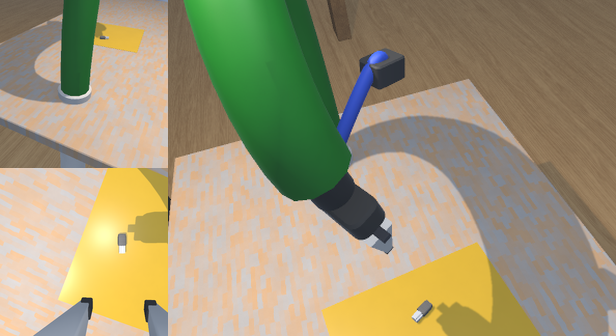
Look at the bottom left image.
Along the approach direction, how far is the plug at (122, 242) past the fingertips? 0.232 m
